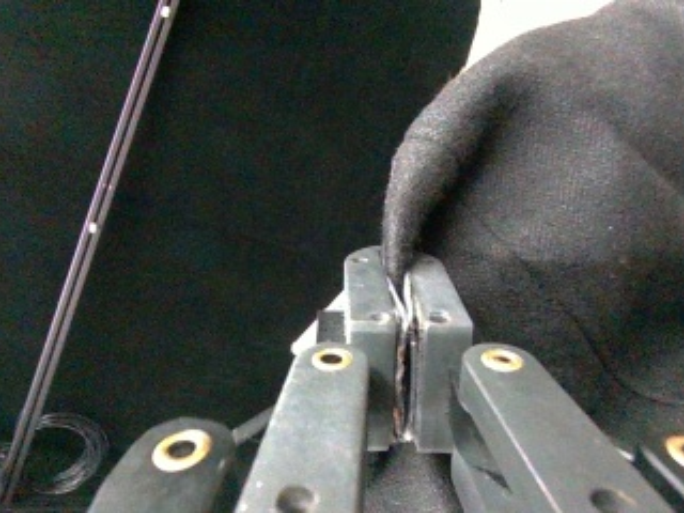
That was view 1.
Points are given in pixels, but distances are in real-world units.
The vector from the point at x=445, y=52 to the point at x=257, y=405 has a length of 3.9 ft.
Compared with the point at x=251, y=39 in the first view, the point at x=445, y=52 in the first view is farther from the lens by 0.6 ft.
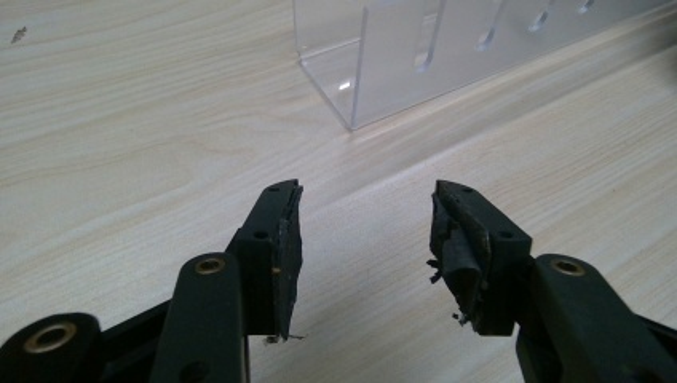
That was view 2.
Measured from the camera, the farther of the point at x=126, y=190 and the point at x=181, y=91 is the point at x=181, y=91.
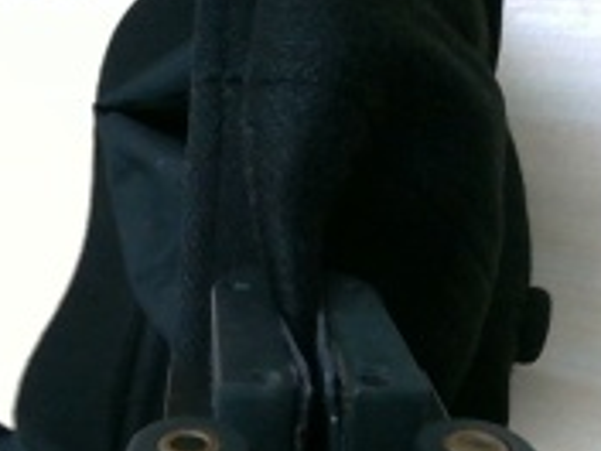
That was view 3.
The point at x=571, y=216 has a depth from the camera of 0.8 ft.
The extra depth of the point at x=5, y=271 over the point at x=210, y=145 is 1.0 ft.
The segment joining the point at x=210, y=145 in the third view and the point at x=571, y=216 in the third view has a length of 0.6 ft.
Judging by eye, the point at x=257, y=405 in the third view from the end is 4.7 ft from the camera.
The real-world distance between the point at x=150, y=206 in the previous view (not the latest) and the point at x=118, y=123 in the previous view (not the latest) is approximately 0.2 ft.
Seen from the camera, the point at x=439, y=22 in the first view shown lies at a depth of 4.2 ft.
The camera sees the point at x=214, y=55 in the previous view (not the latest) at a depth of 0.7 ft.
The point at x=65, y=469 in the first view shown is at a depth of 4.2 ft.
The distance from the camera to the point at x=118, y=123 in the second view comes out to 0.6 ft.
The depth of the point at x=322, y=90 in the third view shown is 0.3 ft.
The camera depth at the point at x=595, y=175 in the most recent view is 0.8 ft.
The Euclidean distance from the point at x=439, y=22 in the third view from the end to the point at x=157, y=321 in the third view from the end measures 3.7 ft.
